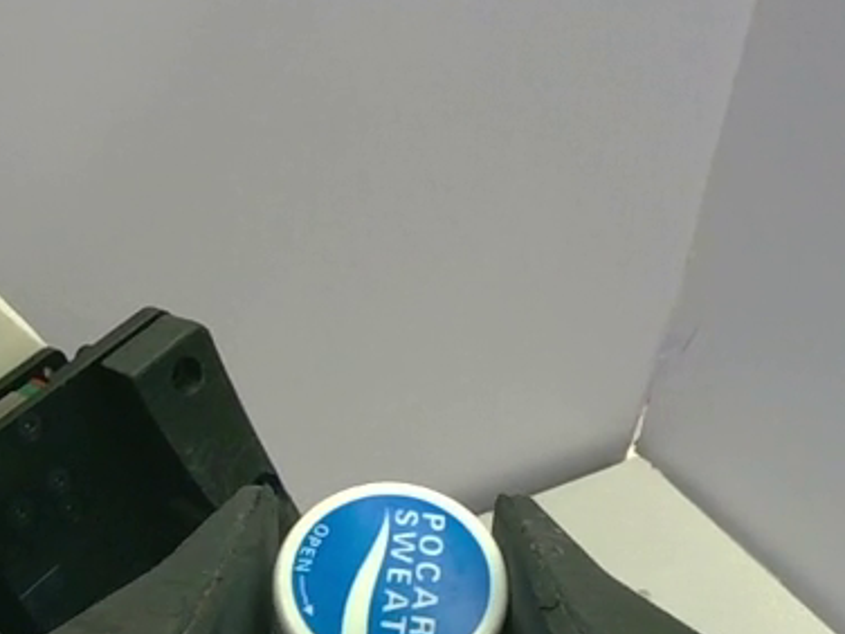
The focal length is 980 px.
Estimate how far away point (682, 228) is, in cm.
90.2
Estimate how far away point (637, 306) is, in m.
0.934
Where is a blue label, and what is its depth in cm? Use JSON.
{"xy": [392, 558], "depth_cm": 12.4}
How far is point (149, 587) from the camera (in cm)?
10.2
